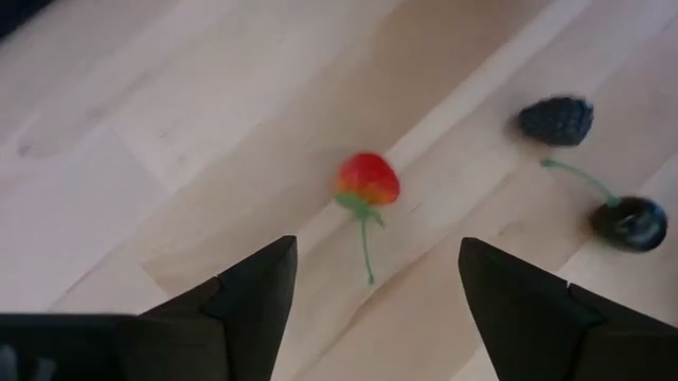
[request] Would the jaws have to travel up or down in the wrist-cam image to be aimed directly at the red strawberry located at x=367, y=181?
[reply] up
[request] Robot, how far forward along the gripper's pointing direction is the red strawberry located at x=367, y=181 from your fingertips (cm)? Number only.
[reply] 3.1
